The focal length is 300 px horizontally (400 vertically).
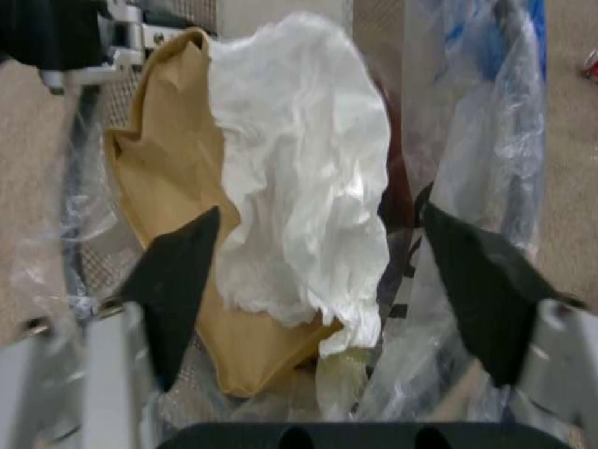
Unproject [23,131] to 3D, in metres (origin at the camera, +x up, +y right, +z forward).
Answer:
(0.154, -0.635, 0.691)

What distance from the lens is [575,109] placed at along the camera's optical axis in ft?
2.06

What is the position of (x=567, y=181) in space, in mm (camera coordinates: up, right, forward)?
(56, 501, 569)

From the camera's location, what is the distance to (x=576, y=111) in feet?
2.05

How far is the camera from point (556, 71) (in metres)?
0.67

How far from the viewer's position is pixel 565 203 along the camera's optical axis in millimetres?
552

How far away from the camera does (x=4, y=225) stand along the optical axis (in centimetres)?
60.3

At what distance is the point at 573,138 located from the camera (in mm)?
603

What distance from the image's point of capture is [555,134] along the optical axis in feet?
2.00

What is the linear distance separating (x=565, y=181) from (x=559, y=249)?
0.12 metres

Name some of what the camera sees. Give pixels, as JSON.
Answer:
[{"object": "brown paper bag", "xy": [168, 181]}, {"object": "white crumpled tissue", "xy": [306, 181]}]

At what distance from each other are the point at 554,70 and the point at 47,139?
113.8cm

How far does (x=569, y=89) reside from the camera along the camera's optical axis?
649mm
